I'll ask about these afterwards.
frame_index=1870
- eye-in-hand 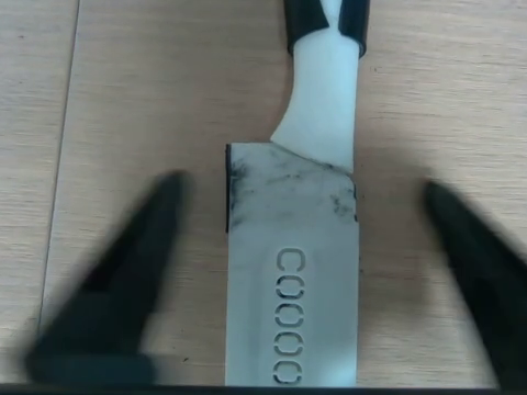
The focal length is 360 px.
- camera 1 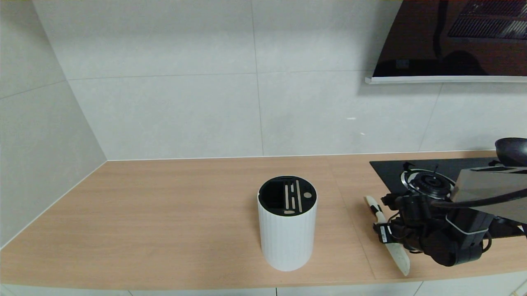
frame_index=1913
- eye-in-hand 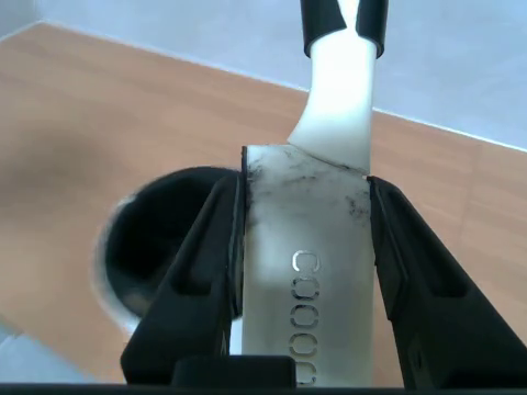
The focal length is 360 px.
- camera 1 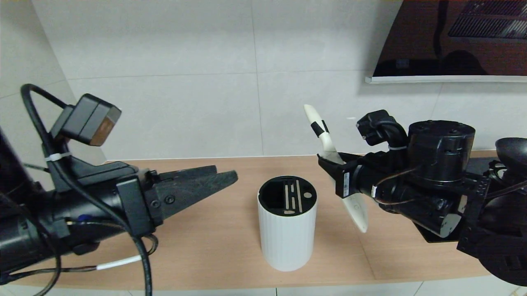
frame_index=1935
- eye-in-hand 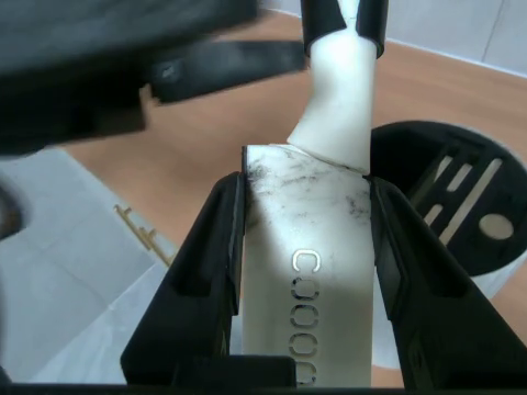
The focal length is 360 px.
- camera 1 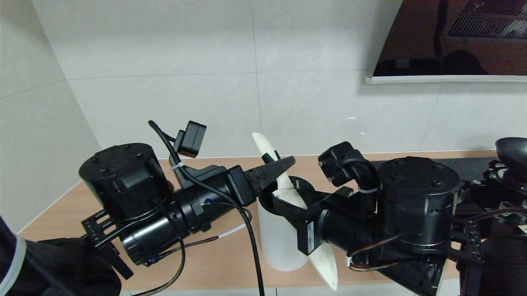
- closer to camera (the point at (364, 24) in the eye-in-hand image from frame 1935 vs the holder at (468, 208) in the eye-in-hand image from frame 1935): The point at (364, 24) in the eye-in-hand image from frame 1935
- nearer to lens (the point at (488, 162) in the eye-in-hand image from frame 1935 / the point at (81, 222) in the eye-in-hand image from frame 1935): The point at (488, 162) in the eye-in-hand image from frame 1935
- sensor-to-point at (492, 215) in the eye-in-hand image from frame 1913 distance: 530 millimetres
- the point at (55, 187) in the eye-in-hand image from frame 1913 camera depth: 619 millimetres
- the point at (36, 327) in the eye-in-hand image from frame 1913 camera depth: 453 millimetres
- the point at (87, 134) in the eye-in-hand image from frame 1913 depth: 718 millimetres
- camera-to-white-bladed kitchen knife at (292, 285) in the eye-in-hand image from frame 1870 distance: 120 millimetres
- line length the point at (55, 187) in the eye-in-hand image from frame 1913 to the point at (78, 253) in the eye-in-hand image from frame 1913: 161 millimetres
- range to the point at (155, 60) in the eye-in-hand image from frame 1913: 871 millimetres
